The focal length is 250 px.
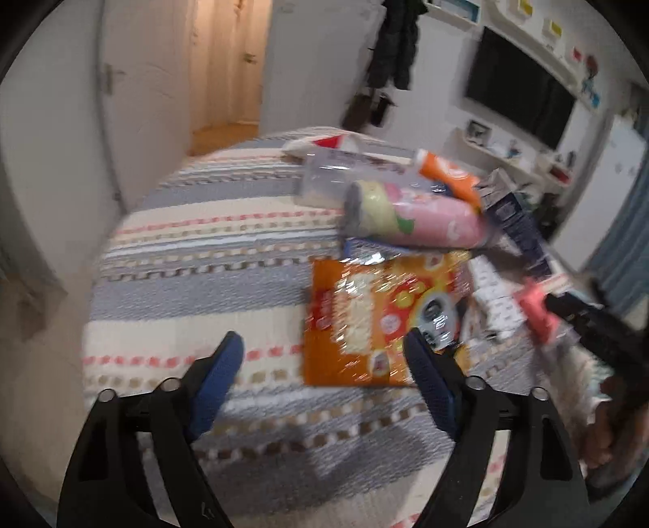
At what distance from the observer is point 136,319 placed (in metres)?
0.140

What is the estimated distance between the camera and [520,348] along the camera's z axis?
175 millimetres

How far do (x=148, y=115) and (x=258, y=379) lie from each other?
1.902 metres

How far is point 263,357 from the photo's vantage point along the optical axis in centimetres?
14.3

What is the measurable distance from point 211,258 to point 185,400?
0.140 m

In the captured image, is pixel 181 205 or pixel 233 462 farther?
pixel 181 205

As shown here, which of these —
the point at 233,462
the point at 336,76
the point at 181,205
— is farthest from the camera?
the point at 336,76

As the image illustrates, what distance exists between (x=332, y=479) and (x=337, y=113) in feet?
5.934

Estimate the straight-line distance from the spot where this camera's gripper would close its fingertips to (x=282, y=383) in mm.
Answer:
40

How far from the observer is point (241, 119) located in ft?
9.138

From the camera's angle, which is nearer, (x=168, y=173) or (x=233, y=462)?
(x=233, y=462)

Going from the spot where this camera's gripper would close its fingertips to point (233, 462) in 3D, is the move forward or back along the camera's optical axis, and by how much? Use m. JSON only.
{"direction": "back", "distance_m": 0.034}

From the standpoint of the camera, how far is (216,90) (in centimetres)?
231.6

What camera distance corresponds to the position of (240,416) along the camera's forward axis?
0.381 feet

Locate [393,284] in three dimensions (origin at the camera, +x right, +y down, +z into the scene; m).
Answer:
(0.045, 0.010, 0.157)

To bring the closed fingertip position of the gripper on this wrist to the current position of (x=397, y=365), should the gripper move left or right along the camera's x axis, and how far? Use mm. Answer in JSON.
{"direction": "right", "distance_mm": 45}

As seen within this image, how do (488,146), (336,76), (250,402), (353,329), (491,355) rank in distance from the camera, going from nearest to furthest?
1. (250,402)
2. (353,329)
3. (491,355)
4. (336,76)
5. (488,146)

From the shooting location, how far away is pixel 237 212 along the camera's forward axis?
0.225 m

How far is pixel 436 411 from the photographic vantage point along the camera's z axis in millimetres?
72

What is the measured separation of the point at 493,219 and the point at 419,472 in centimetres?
21.5

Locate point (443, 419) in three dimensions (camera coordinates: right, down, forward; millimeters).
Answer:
(40, 51, 66)

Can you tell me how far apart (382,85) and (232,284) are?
4.266 feet

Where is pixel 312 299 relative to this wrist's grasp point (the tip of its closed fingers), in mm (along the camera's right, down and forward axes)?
(-7, -16, 23)

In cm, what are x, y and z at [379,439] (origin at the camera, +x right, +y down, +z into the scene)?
(3.2, 9.9, 11.8)

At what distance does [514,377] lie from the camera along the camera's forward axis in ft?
0.505

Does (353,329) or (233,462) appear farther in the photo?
(353,329)

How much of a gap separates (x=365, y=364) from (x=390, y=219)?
107 millimetres
